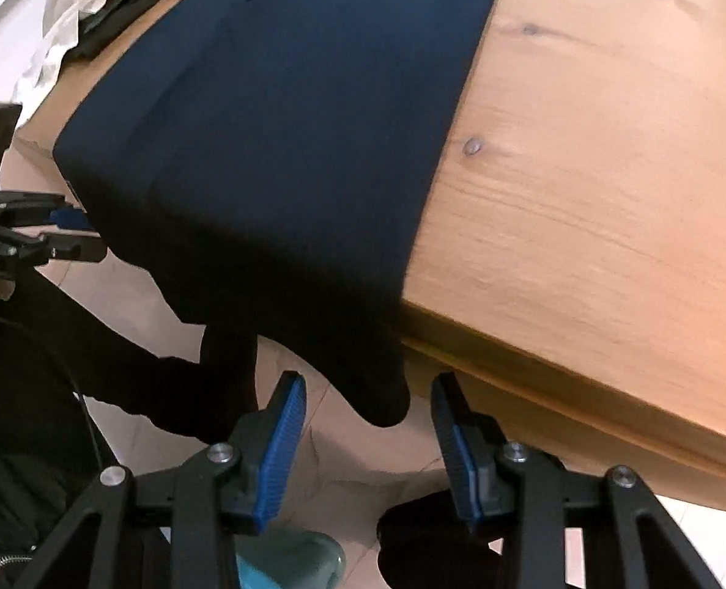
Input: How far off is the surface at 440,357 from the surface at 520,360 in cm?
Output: 3.1
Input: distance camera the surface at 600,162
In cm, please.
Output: 9.6
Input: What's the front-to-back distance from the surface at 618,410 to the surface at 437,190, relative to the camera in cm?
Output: 2.6
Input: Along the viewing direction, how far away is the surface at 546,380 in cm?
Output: 9.3
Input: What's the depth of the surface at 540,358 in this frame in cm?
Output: 8.4
